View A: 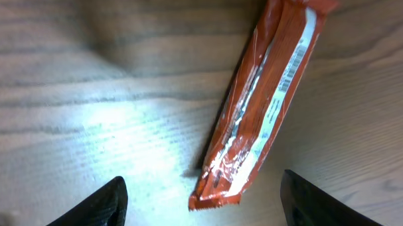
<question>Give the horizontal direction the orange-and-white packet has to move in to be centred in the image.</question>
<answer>left</answer>
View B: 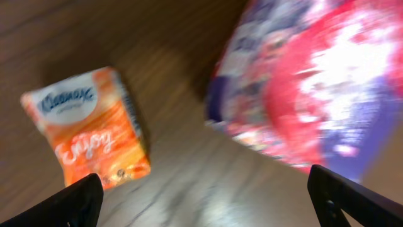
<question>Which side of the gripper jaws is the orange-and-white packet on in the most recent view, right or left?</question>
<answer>left</answer>
